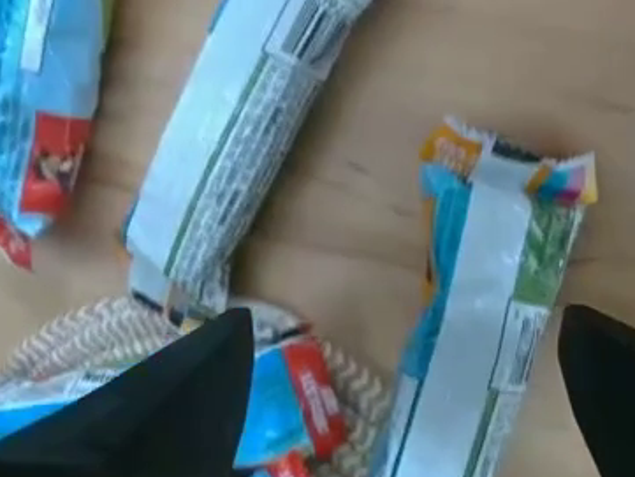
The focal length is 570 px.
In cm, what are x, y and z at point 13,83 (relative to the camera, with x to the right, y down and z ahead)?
(-8.3, -4.2, 15.9)

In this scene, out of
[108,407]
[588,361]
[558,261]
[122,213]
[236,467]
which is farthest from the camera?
[122,213]

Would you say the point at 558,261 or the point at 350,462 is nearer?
the point at 558,261

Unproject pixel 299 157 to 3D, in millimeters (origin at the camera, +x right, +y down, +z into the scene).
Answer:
(-4, -22, 155)

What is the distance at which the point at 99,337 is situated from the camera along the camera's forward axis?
6.98 inches

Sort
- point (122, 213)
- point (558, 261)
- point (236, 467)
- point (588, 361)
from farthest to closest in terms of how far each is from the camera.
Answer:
1. point (122, 213)
2. point (236, 467)
3. point (558, 261)
4. point (588, 361)

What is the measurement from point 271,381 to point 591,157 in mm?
91

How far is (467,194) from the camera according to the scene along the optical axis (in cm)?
12.1

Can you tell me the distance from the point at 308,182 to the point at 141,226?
4.5cm

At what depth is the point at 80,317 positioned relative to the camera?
17.9 cm

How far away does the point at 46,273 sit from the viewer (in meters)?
0.193

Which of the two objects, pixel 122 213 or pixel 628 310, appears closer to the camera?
pixel 628 310

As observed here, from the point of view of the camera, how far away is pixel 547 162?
0.117 meters

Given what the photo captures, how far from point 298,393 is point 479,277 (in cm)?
5.4

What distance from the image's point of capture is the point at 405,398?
12.7 cm

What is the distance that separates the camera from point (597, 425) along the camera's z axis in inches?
3.51

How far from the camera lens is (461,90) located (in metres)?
0.138

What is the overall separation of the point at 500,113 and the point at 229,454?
0.317ft

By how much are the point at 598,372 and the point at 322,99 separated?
0.096 m

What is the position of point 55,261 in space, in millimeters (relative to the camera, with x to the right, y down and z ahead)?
(-85, 7, 191)

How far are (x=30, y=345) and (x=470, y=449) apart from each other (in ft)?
0.460

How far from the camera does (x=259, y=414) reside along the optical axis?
0.141 meters
